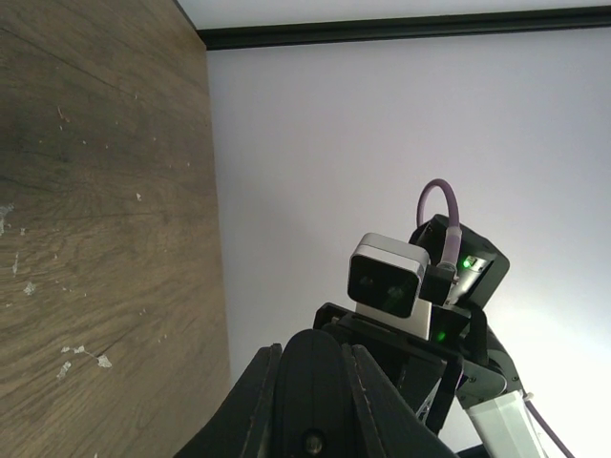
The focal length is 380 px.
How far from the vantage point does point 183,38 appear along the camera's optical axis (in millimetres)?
559

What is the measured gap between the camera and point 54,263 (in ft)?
0.84

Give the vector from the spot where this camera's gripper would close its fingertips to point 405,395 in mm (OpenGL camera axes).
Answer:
(53, -57, -113)

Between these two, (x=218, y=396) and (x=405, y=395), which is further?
(x=218, y=396)

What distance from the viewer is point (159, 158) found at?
1.469 feet

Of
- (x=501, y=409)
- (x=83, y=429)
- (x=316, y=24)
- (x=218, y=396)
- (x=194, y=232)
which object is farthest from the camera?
(x=316, y=24)

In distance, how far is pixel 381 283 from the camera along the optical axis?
0.730 feet

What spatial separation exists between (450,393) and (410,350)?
1.75 inches

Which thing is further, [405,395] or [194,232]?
[194,232]

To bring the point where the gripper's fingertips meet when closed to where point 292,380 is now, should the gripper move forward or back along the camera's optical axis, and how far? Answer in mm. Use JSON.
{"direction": "back", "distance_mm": 18}

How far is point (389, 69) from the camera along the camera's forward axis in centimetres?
73.0

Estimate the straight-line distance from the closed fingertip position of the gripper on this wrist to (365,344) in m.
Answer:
0.15

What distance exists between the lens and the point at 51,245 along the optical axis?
0.26 metres

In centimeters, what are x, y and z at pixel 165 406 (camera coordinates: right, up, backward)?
(-16.4, -20.0, -42.4)

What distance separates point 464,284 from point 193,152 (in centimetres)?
44.2

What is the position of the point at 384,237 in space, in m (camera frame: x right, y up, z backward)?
(0.046, -0.003, -0.230)

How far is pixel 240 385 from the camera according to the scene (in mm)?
72

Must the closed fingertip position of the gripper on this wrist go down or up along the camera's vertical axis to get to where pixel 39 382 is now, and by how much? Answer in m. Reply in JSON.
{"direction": "down", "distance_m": 0.061}

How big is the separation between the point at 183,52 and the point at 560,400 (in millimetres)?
975

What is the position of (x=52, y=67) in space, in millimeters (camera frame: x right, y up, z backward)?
(-184, 118, -265)

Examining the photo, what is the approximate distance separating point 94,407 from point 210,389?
0.32 m

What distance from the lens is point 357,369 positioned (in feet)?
0.26

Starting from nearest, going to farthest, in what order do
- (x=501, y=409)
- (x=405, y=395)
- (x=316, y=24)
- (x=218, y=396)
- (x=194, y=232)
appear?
1. (x=405, y=395)
2. (x=501, y=409)
3. (x=194, y=232)
4. (x=218, y=396)
5. (x=316, y=24)

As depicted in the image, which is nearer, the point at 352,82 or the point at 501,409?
the point at 501,409

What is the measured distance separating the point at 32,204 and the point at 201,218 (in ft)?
1.19

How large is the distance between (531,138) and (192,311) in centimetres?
71.0

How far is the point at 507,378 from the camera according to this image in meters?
0.33
